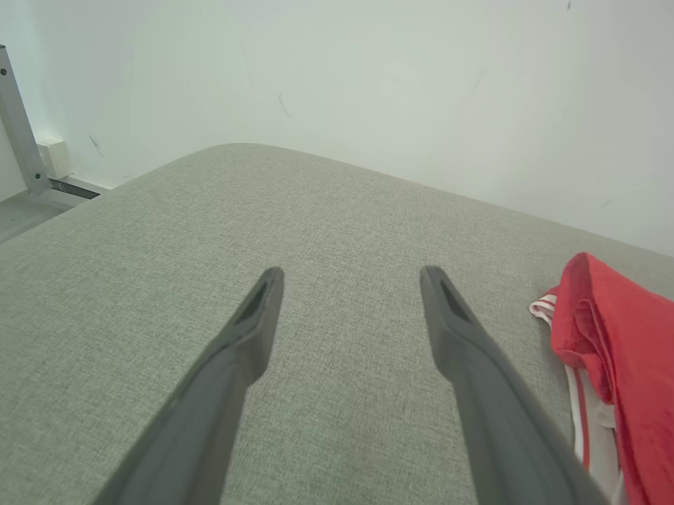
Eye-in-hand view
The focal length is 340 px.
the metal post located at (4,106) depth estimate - 668mm.
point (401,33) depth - 526mm.
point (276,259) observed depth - 265mm.
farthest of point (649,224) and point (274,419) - Point (649,224).
